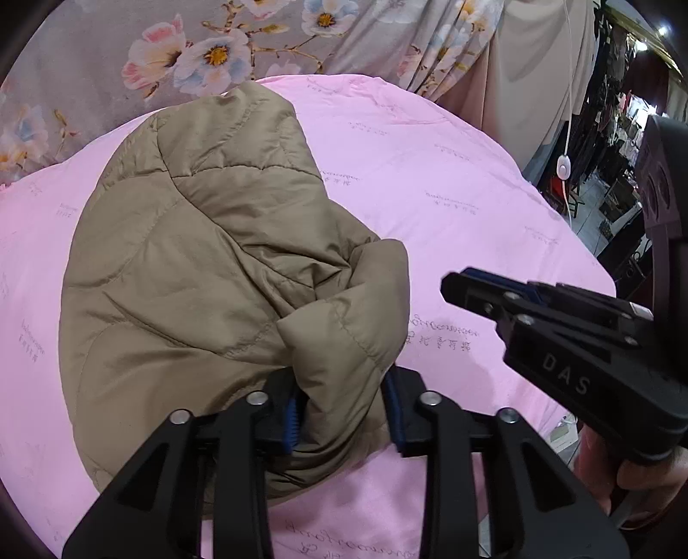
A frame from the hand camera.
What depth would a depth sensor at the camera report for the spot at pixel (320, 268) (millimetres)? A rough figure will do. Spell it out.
one hundred thirty-four millimetres
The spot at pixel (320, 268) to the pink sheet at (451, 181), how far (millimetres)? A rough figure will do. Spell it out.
four hundred twenty-seven millimetres
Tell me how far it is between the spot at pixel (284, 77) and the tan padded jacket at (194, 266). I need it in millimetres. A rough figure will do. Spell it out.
seven hundred forty-two millimetres
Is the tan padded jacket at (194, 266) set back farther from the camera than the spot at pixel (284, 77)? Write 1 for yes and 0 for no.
0
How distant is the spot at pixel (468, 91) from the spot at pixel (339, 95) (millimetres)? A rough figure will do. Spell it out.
five hundred twenty-four millimetres
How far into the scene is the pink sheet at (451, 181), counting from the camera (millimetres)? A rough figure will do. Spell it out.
four hundred fifty-four millimetres
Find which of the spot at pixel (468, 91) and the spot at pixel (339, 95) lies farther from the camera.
the spot at pixel (468, 91)
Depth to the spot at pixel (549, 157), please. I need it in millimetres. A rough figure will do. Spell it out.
eight hundred forty-six millimetres
